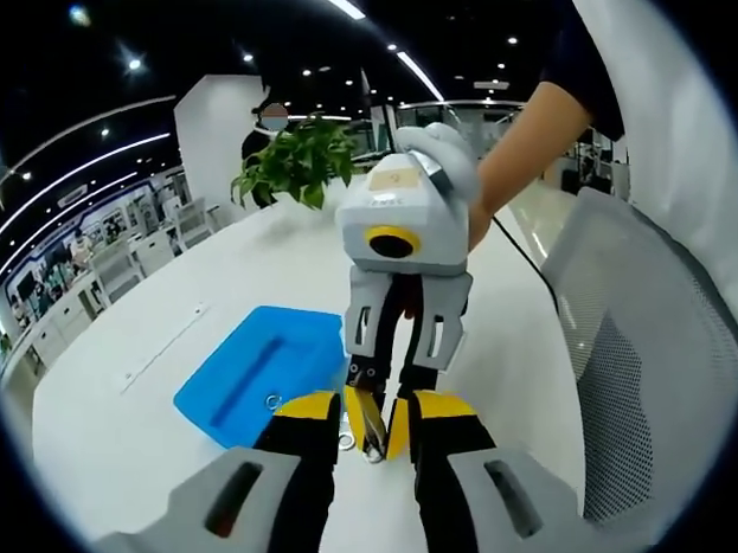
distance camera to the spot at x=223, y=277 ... 527 millimetres.
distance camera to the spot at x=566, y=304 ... 279 millimetres.
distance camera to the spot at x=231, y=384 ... 232 millimetres.
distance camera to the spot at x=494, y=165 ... 181 millimetres.
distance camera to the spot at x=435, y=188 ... 115 millimetres.
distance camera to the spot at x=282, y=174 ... 617 millimetres.
